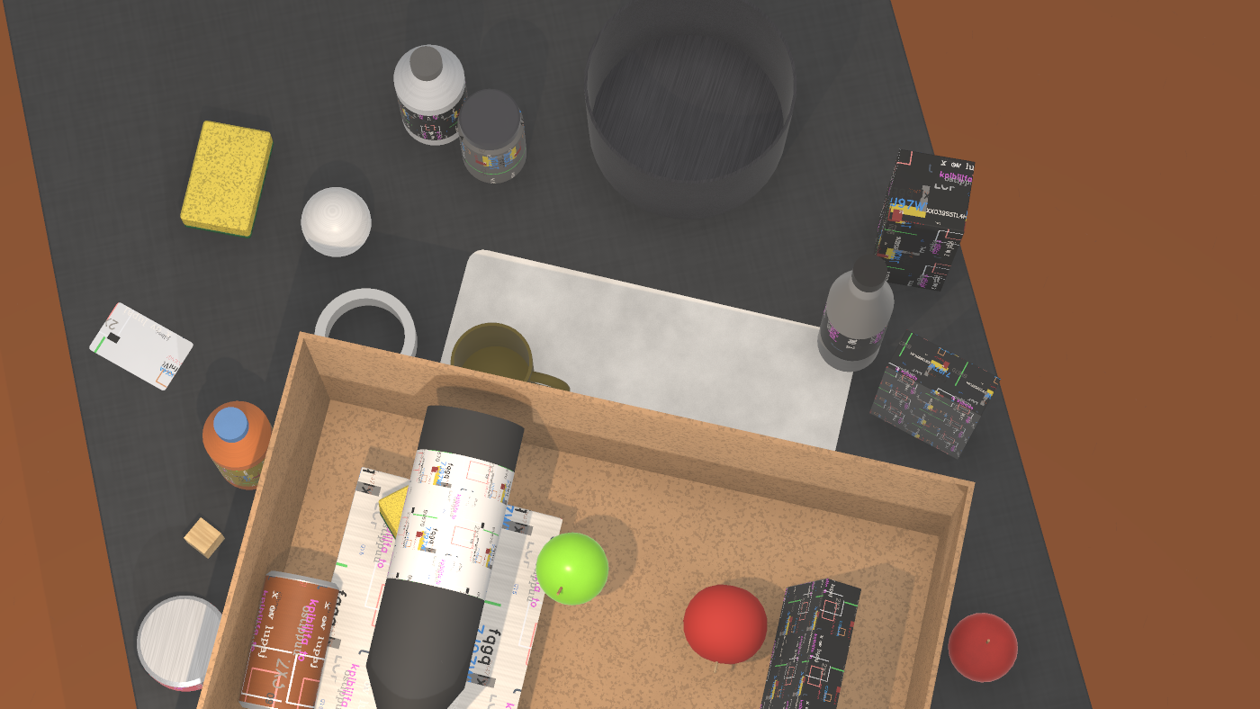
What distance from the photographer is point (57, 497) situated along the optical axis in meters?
3.325

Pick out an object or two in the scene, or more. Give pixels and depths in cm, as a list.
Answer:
- sponge (227, 179): 254.6 cm
- ball (336, 221): 249.7 cm

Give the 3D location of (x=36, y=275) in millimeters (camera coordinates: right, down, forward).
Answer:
(-764, -101, 3402)

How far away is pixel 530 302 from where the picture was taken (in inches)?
100.14

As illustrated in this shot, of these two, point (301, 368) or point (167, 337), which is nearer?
point (301, 368)

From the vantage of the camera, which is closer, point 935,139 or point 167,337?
point 167,337

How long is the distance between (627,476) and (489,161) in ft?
1.070

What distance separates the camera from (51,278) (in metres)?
3.401

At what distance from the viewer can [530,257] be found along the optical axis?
255.6cm

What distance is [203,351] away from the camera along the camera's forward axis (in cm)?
253.0

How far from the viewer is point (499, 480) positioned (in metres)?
2.295

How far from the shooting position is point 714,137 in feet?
8.480

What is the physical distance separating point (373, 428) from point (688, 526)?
313 mm

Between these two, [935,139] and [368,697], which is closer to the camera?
[368,697]

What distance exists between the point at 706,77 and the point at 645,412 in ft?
1.487

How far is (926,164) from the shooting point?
7.822ft

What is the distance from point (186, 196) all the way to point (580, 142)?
0.385 meters

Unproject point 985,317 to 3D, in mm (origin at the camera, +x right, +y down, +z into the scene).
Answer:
(455, -48, 3390)
